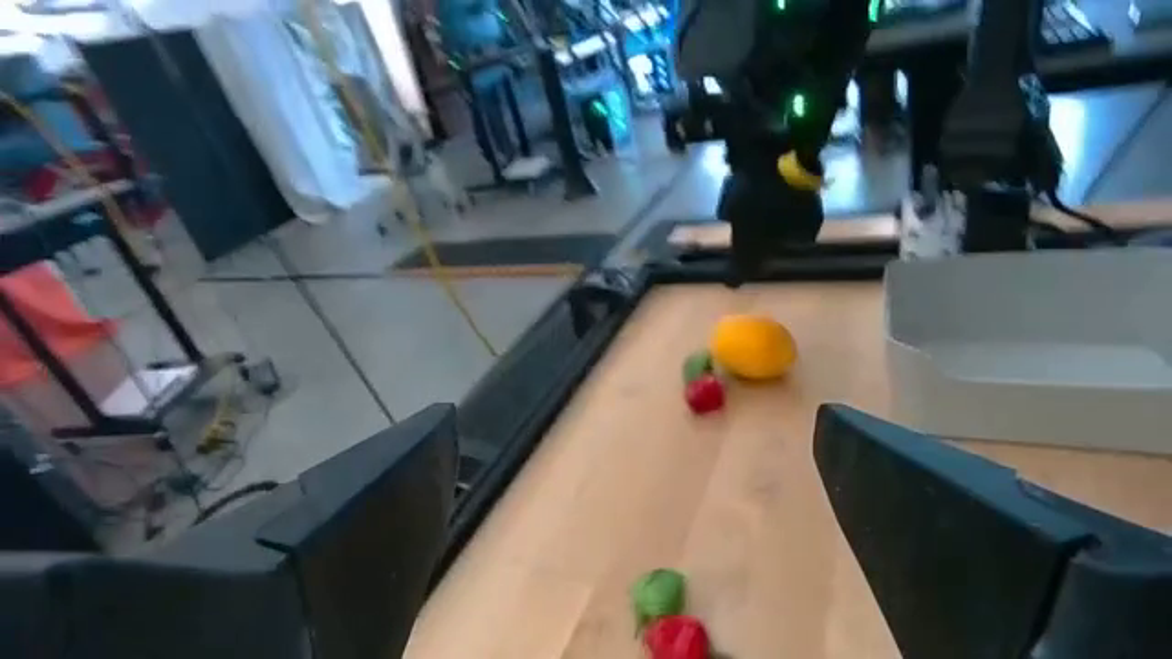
<question>The yellow fruit — how wide is it in reality? No need to be exact.</question>
<answer>about 7 centimetres</answer>
<question>Let me know the depth of the yellow fruit. No need to be exact.</question>
<answer>about 50 centimetres</answer>
<question>Tell me the distance between the camera and the red pepper seen at x=672, y=632. No need to be exact.</question>
<answer>about 32 centimetres</answer>
